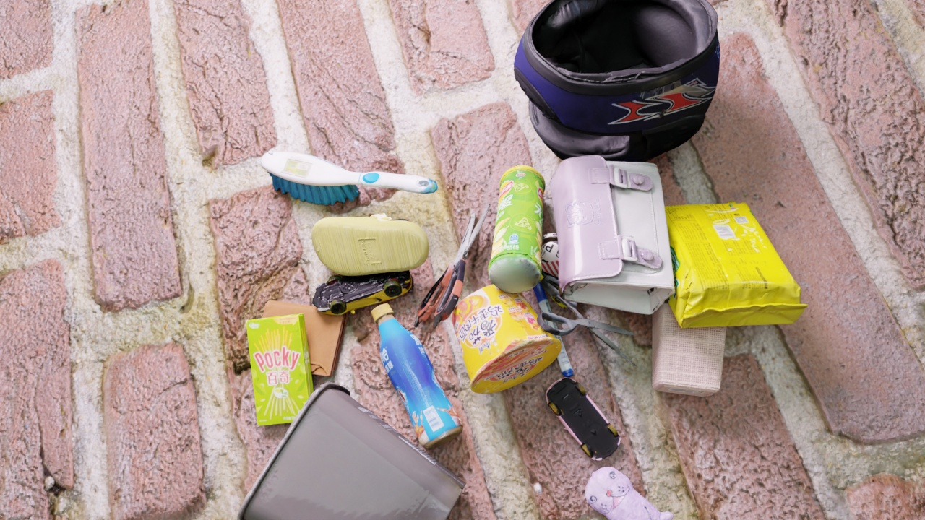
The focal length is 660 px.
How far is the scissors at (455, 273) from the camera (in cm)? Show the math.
Edge pixels: (489, 204), (421, 322)
Physical size parallel to the image plane: about 20.3 cm
Size in pixels = sqrt((489 - 421)^2 + (322 - 204)^2) = 136 px
Distance = focal length * physical size / size in pixels = 660 * 20.3 / 136 = 98.5 cm
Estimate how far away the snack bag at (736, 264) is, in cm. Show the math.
Edge pixels: (670, 304), (806, 305)
Physical size parallel to the image plane: about 18.6 cm
Size in pixels = sqrt((806 - 670)^2 + (305 - 304)^2) = 136 px
Distance = focal length * physical size / size in pixels = 660 * 18.6 / 136 = 90.3 cm
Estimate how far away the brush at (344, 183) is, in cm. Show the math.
Edge pixels: (261, 158), (434, 192)
Physical size parallel to the image plane: about 27.9 cm
Size in pixels = sqrt((434 - 261)^2 + (192 - 158)^2) = 176 px
Distance = focal length * physical size / size in pixels = 660 * 27.9 / 176 = 104.6 cm
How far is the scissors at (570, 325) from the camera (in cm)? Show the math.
Edge pixels: (543, 276), (634, 364)
Physical size parallel to the image plane: about 17.6 cm
Size in pixels = sqrt((634 - 543)^2 + (364 - 276)^2) = 127 px
Distance = focal length * physical size / size in pixels = 660 * 17.6 / 127 = 91.5 cm
